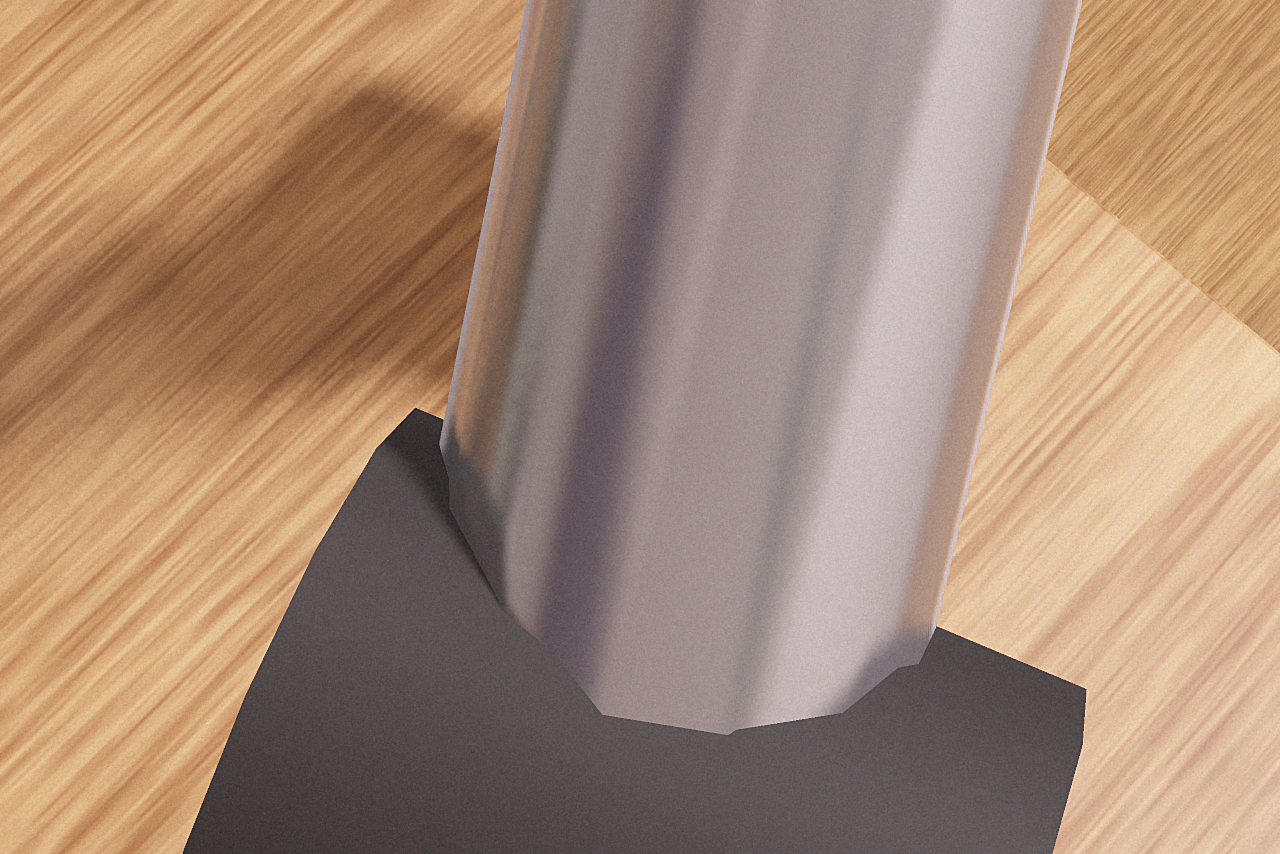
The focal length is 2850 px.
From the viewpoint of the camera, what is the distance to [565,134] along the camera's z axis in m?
0.308

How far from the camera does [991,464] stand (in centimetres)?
84.2

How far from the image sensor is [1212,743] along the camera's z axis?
818mm

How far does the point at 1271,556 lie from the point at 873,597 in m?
0.550

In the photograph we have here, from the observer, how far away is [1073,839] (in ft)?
2.644

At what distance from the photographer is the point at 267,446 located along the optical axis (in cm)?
82.6

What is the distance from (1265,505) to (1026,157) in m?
0.553

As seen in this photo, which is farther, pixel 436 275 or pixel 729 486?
pixel 436 275

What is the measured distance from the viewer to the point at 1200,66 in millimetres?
1837

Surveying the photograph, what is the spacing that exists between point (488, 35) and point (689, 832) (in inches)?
23.47

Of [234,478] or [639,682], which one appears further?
[234,478]

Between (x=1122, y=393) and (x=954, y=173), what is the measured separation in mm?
561

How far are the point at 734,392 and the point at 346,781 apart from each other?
5.9cm

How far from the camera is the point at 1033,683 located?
33.3 cm

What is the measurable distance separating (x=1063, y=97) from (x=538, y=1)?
1539 mm

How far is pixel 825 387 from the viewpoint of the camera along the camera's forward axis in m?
0.303

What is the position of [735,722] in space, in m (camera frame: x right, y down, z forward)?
(0.010, 0.032, 0.309)

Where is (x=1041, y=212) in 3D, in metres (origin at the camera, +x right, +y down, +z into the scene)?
(0.123, -0.066, 0.871)

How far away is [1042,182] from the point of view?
2.868 ft

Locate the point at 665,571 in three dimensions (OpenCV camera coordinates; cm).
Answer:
(0.3, 1.6, 30.6)
